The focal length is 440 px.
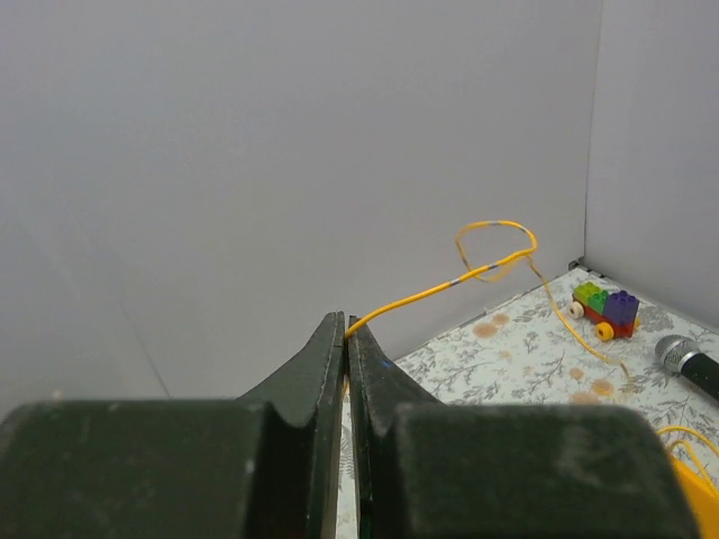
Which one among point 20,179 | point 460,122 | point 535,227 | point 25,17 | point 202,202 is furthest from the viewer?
point 535,227

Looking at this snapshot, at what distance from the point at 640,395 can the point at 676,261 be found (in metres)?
0.257

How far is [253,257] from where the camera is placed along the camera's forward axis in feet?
1.943

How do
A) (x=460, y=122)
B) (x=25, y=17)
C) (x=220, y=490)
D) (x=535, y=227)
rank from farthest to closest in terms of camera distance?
(x=535, y=227), (x=460, y=122), (x=25, y=17), (x=220, y=490)

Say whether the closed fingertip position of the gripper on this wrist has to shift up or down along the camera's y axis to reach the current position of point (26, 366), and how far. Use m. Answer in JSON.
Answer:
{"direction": "down", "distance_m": 0.093}

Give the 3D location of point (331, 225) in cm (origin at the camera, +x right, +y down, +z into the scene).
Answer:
(-2.6, -6.8, 62.3)

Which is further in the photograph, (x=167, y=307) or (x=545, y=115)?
(x=545, y=115)

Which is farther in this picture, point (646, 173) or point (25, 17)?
point (646, 173)

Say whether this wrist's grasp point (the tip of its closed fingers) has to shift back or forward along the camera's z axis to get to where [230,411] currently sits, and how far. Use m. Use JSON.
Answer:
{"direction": "back", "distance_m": 0.116}

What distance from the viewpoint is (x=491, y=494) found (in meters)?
0.030

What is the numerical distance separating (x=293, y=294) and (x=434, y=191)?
0.264 m

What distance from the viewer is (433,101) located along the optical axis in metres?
0.612

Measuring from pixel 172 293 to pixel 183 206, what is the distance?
0.116 meters

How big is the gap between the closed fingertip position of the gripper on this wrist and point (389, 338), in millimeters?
612

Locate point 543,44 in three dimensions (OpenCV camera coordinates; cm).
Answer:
(28.6, -34.0, 64.7)

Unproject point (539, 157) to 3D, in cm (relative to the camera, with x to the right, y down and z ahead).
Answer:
(31.7, -19.4, 73.4)

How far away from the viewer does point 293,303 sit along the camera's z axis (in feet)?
2.122

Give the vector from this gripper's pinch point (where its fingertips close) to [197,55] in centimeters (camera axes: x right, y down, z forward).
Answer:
(-16.4, -25.3, 32.2)

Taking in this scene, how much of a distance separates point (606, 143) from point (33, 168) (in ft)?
2.697

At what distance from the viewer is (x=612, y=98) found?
697 millimetres

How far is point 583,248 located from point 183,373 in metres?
0.770

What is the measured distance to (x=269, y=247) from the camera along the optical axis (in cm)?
59.6

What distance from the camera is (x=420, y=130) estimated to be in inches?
24.48

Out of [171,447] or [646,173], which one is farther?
[646,173]

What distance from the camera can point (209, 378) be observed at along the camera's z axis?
2.087ft

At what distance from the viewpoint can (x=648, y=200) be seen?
2.330ft

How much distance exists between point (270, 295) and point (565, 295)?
0.531m
